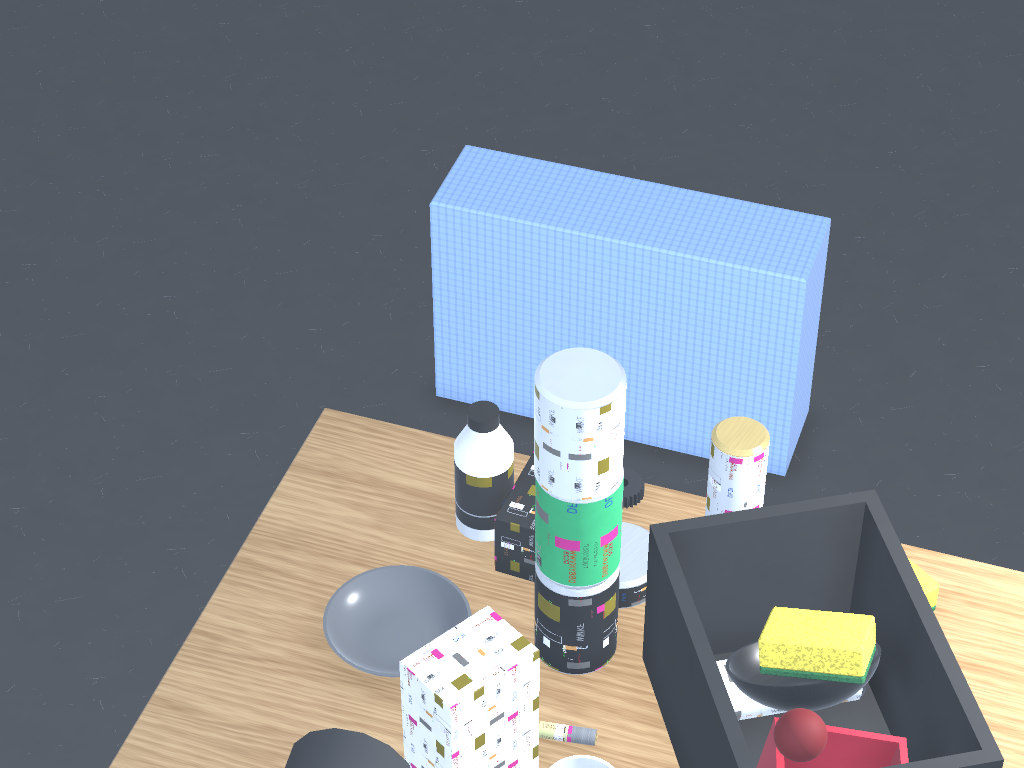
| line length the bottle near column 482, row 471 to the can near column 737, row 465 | 0.23 m |
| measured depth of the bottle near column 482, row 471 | 2.05 m |
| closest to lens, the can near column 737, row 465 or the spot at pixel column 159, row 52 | the can near column 737, row 465 |
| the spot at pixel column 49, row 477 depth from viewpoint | 3.54 m |
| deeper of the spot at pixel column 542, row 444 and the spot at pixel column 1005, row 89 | the spot at pixel column 1005, row 89 |
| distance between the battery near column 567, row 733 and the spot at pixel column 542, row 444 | 0.28 m |
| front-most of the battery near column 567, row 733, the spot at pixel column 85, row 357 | the battery near column 567, row 733 |
